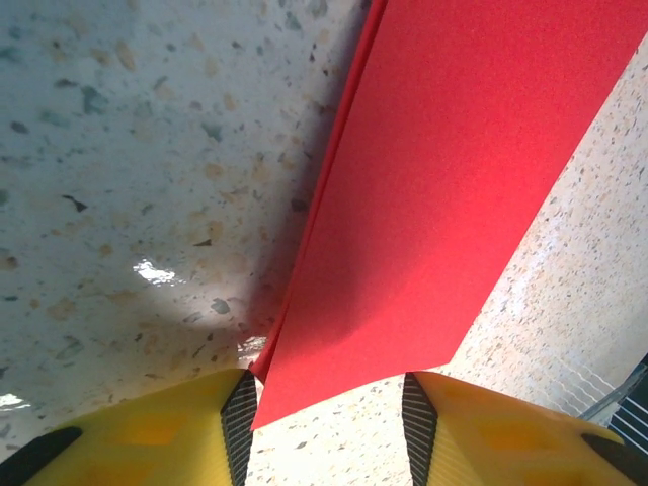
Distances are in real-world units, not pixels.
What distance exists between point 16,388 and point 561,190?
0.16m

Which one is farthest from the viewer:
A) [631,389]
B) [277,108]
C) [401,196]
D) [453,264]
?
[631,389]

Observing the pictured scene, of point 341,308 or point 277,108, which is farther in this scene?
point 341,308

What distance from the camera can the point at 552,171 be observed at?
126mm

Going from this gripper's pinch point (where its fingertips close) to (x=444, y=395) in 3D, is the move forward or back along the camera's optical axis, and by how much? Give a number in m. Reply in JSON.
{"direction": "back", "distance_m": 0.018}

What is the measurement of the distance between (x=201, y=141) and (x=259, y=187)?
0.01 meters

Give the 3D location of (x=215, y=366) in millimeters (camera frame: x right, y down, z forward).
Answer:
(-25, 28, 90)

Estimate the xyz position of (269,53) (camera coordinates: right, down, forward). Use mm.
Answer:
(-9, -30, 62)

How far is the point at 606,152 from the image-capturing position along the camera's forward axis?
144 mm

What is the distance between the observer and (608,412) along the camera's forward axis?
0.56 m

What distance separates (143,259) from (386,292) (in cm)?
6.3

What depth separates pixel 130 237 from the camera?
64 millimetres

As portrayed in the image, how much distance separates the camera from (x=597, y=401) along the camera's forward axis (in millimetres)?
475

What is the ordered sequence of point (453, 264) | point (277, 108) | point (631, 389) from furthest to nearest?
point (631, 389), point (453, 264), point (277, 108)

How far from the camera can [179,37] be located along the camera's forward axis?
54mm

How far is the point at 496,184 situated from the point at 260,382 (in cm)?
8.4

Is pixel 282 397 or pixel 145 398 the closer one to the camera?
pixel 145 398

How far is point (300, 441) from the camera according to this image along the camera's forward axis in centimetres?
12.9

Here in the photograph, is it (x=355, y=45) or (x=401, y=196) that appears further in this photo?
(x=401, y=196)

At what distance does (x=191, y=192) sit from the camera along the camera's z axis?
66 mm

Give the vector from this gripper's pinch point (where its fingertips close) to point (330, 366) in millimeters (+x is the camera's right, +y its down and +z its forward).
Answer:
(1, 0, 17)

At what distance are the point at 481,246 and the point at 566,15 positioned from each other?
64 millimetres

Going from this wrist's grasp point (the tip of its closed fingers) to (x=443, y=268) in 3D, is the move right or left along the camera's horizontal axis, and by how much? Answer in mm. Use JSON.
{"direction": "right", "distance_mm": 35}

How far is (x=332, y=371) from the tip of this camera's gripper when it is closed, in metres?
0.02

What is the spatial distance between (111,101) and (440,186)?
74mm

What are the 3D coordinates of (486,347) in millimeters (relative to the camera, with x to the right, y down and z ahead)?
(73, 47, 177)

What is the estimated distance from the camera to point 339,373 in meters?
0.12
